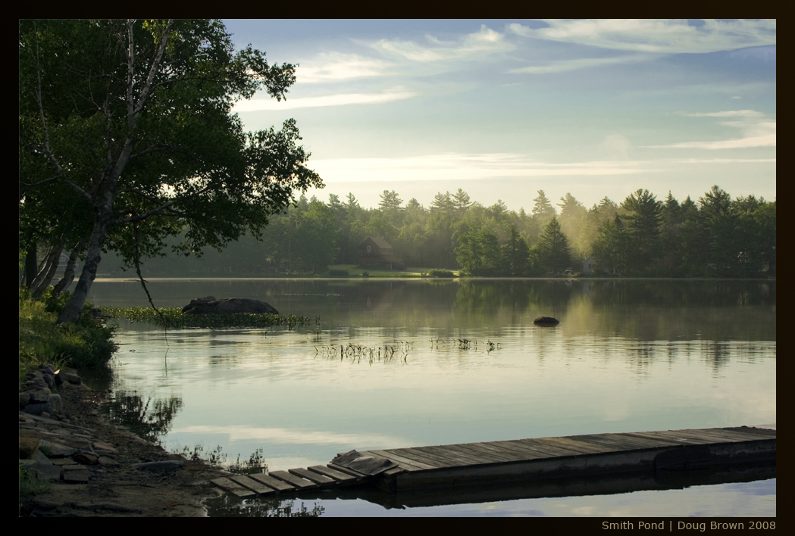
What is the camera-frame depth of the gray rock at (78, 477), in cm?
1130.5
